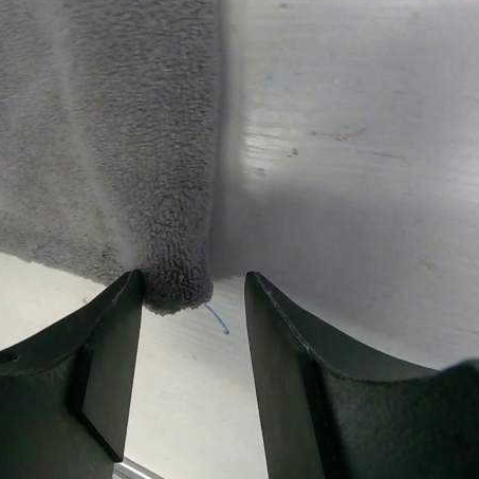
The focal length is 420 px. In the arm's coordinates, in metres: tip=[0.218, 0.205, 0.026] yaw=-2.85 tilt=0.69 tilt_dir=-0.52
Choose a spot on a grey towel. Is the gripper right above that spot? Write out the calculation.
Grey towel: at (34, 109)
Where the gripper would land: (203, 272)
Offset right in the picture ≈ -0.081 m
Offset up in the picture ≈ 0.055 m
Picture right, in the arm's axes = (cos(yaw), sin(yaw)) = (cos(-2.85), sin(-2.85)) = (-0.958, -0.287)
Picture up, in the arm's axes = (-sin(yaw), cos(yaw)) = (0.287, -0.958)
Move = offset right × picture right + offset up × picture up = -0.081 × (-0.958, -0.287) + 0.055 × (0.287, -0.958) = (0.093, -0.029) m
Goal = tip + move = (0.218, 0.205) + (0.093, -0.029) = (0.311, 0.176) m
Distance to move = √(0.093² + (-0.029)²) = 0.097 m
Lined up (within 0.02 m)? 0.097 ≥ 0.02, so no
